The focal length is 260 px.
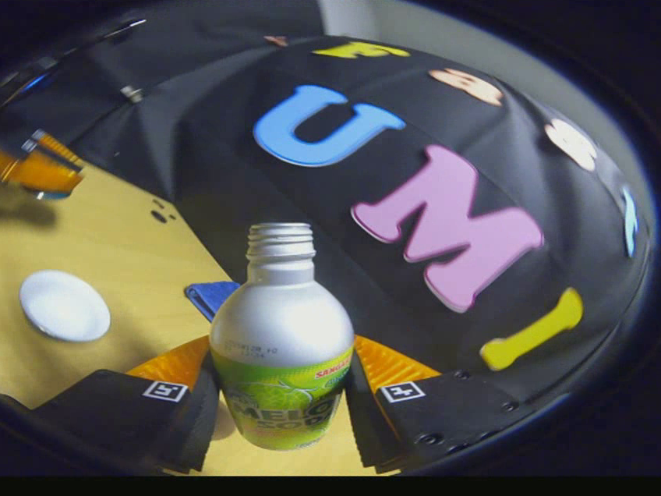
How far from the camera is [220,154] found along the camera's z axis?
0.522 meters

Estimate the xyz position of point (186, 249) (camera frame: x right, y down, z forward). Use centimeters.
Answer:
(-30.2, 0.6, 45.8)

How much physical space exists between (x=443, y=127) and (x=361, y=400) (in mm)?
648

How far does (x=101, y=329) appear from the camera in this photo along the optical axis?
0.343 feet

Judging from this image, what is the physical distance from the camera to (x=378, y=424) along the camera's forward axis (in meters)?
0.063

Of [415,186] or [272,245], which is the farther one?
[415,186]

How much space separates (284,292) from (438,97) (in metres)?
0.692

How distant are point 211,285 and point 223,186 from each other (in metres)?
0.297

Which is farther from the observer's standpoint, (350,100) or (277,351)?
(350,100)

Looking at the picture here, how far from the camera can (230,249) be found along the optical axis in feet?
1.881

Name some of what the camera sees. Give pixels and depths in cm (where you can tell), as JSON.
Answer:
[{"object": "uncapped bottle", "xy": [282, 311], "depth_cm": 8.8}, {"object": "teacup", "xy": [64, 306]}]

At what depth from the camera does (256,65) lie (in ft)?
1.444

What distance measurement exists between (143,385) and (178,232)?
515mm

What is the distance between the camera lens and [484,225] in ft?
1.549

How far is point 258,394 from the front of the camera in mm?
83

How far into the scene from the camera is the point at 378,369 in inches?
3.83

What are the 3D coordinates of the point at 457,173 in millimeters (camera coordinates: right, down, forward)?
(299, -186, 489)
